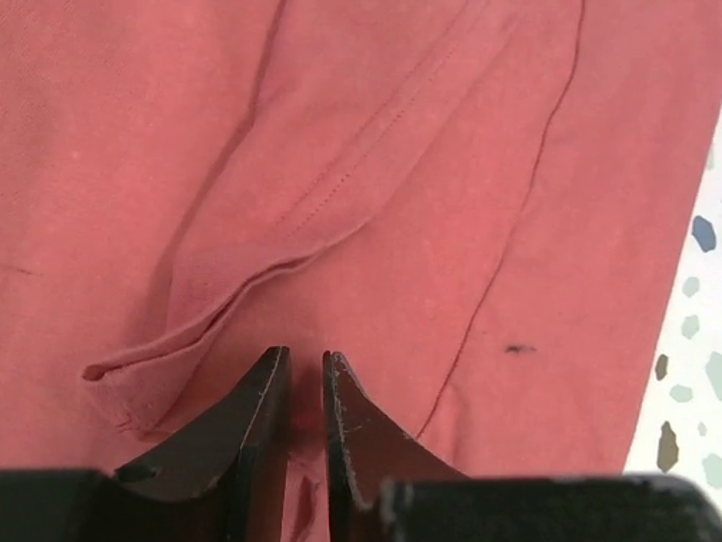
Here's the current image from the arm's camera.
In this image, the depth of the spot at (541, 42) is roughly 206 mm.
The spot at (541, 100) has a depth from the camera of 203 mm.
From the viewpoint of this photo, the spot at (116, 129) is 156 mm away.
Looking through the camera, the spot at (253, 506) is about 78 mm away.
